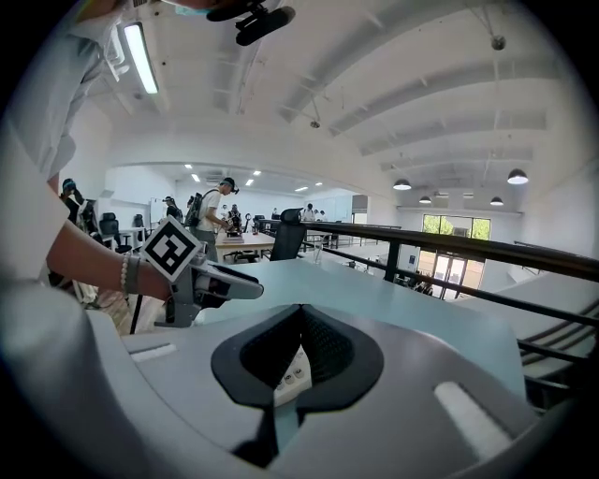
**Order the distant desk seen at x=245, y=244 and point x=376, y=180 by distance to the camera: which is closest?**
the distant desk seen at x=245, y=244

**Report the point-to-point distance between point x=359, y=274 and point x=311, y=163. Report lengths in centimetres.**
366 cm

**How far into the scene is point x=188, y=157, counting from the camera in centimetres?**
229 cm

